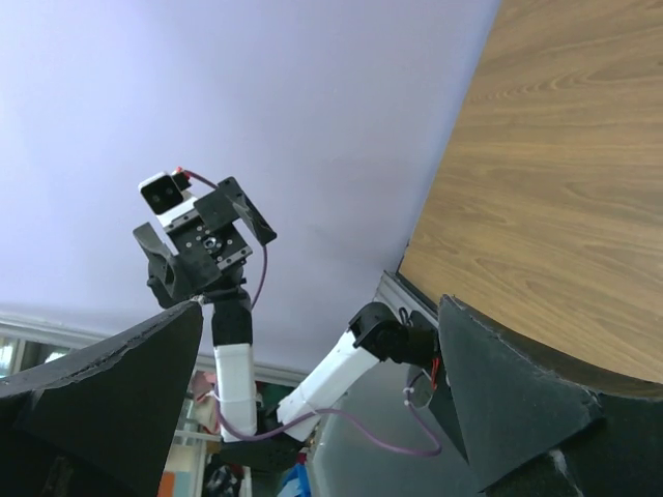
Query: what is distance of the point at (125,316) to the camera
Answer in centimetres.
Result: 88.3 centimetres
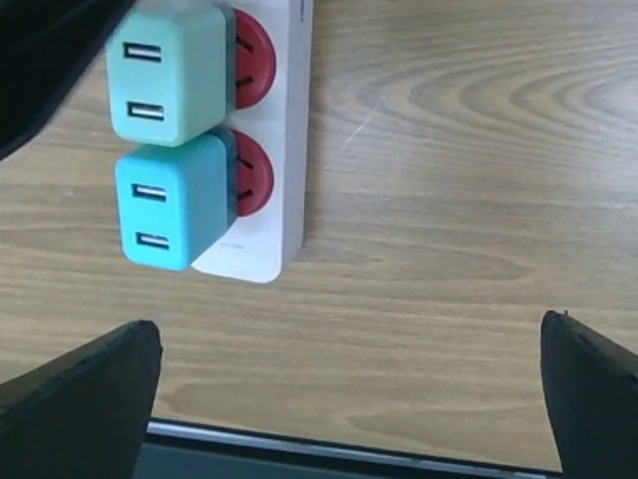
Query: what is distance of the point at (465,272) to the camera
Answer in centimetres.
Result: 28.8 centimetres
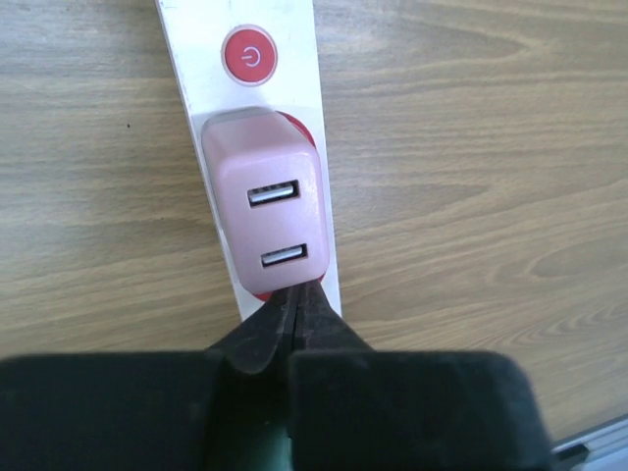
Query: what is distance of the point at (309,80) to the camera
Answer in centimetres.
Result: 12.4 centimetres
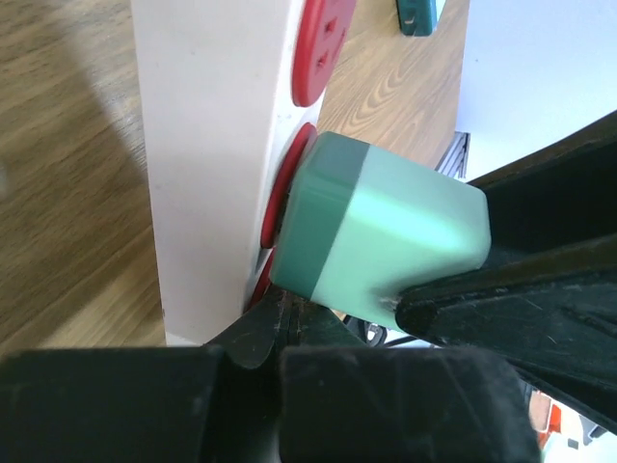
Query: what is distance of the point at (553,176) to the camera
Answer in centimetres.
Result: 8.9 centimetres
